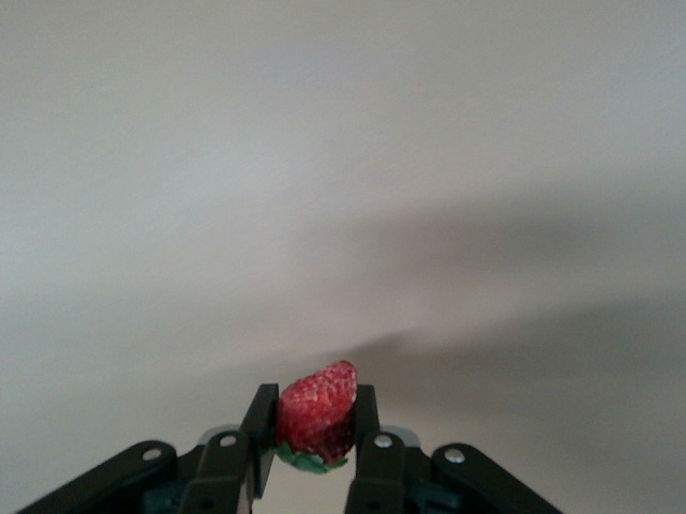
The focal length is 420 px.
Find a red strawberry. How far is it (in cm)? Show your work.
Location: (315, 436)
Edge pixels: (312, 471), (318, 370)
Span in the image = √((318 - 312)² + (471 - 370)²) = 101 px
Real span ≈ 3.2 cm
Distance from the camera = focal length · real span / span in the image = 420 · 3.2 / 101 = 13.3 cm
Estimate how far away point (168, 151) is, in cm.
20.3
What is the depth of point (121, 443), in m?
0.23
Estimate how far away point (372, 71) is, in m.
0.18
